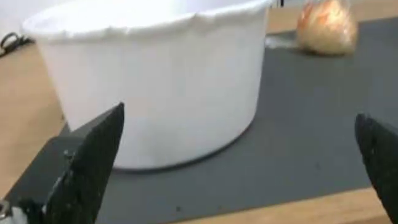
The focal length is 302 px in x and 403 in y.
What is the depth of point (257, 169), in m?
0.239
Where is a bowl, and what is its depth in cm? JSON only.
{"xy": [161, 73], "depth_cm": 20.8}
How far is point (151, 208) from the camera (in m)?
0.215
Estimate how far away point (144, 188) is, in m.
0.232
